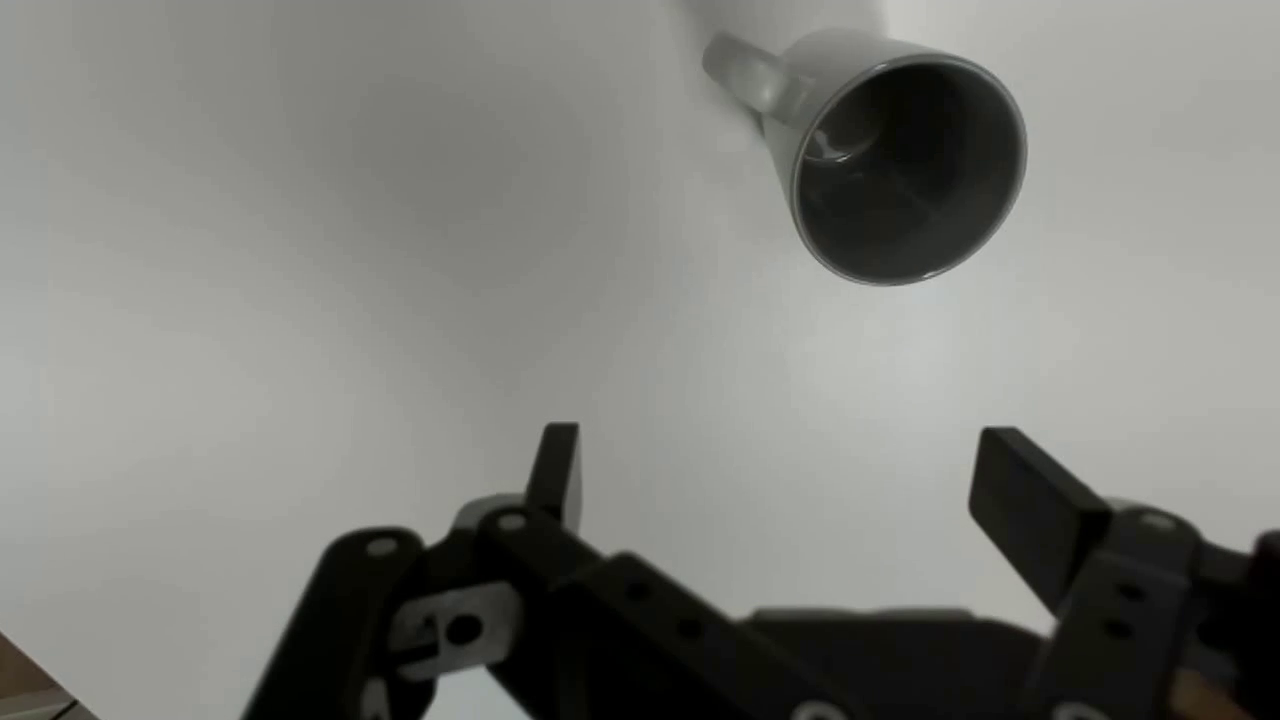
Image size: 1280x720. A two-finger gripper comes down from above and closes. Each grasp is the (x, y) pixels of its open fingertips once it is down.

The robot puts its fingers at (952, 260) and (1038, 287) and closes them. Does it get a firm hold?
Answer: No

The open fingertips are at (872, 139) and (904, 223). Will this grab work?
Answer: No

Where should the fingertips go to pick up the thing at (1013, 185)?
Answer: [[825, 18], [863, 116]]

